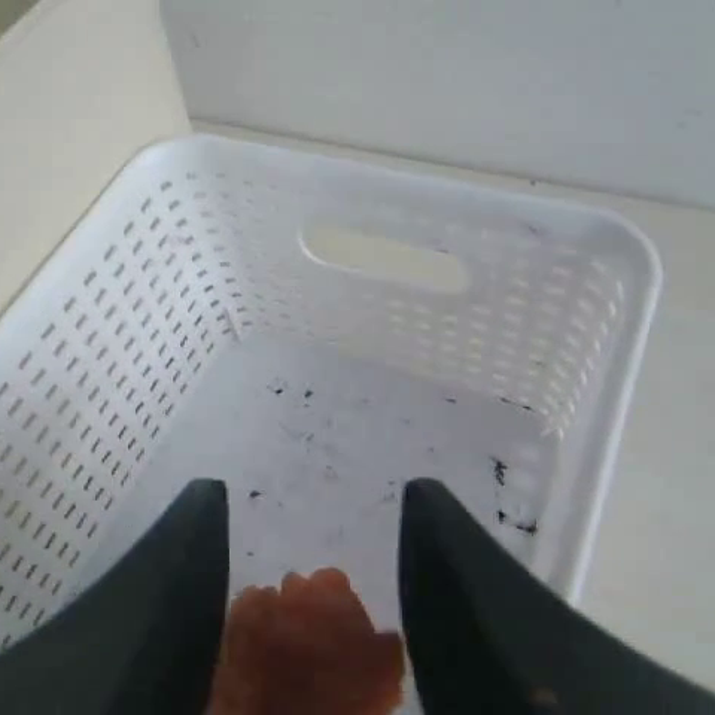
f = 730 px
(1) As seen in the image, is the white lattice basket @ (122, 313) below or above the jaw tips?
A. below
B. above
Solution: B.
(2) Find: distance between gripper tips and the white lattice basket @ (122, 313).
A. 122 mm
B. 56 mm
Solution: A.
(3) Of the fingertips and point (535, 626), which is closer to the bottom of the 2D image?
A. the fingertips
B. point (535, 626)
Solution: B.
